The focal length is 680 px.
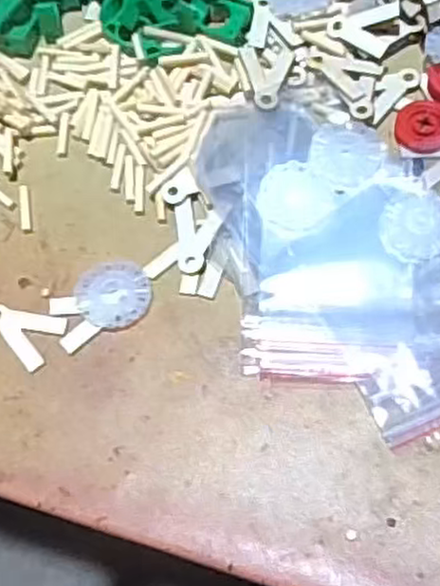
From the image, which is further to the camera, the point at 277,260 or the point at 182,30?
the point at 182,30

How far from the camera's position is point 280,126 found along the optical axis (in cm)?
40.6

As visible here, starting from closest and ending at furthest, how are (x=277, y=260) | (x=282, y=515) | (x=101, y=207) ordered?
(x=282, y=515) < (x=277, y=260) < (x=101, y=207)

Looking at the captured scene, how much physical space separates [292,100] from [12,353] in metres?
0.214

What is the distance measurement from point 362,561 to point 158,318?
0.165 metres

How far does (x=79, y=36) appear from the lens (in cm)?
45.7

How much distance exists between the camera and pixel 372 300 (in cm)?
35.2

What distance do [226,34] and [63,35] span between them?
10.6 cm

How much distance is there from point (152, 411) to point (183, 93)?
7.52 inches

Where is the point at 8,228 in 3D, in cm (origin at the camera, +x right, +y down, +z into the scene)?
(-11.7, -3.3, 40.9)

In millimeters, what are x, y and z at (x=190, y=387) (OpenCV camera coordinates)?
(-14, 50, 351)

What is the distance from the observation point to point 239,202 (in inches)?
15.18

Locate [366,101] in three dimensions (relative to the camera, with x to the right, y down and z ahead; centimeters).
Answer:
(8.5, -10.6, 39.8)

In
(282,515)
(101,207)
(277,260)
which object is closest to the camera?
(282,515)

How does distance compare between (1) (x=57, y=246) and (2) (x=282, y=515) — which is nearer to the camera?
(2) (x=282, y=515)

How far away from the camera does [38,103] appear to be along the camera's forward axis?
1.424 ft

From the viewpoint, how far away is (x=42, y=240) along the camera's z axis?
401 mm

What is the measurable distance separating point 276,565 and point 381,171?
0.731ft

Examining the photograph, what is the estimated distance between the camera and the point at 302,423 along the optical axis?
0.334m

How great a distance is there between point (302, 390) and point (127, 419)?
0.298 ft

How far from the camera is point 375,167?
38.9cm

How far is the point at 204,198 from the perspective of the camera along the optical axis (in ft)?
1.278

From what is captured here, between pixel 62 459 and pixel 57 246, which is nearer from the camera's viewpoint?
pixel 62 459
